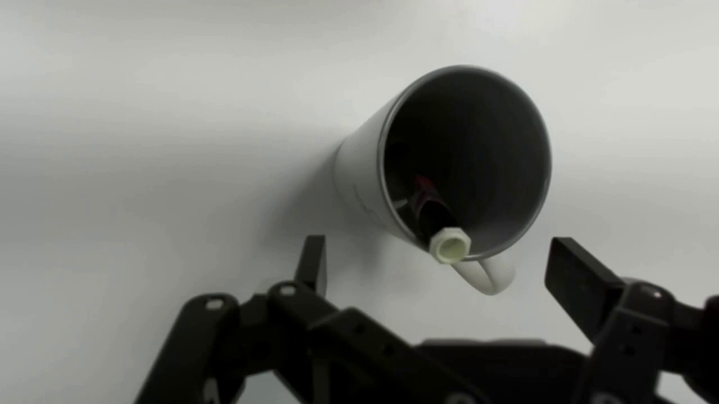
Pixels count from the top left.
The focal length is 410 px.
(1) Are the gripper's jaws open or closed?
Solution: Open.
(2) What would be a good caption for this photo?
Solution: A robot gripper hovers over a white surface where a pale mug holds a marker-like object.
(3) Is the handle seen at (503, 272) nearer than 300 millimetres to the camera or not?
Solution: yes
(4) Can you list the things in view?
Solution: A mug, a marker-like object, a black gripper and a white surface.
